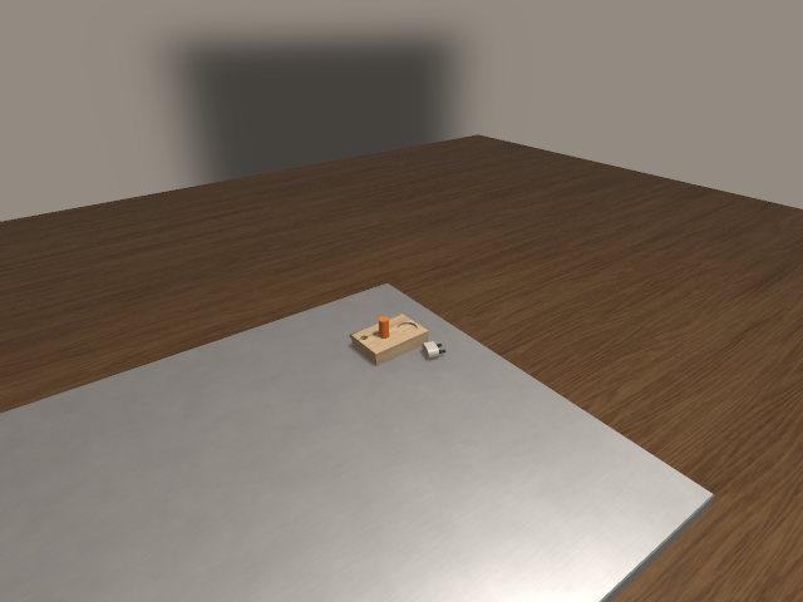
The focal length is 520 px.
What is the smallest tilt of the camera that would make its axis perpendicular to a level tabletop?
61°
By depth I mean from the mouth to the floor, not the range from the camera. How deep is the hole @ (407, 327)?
0.6 centimeters
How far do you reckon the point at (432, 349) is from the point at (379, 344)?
10.6 centimeters
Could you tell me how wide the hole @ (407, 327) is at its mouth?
4.2 centimeters
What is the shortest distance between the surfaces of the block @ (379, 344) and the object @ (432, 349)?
1.6 centimeters
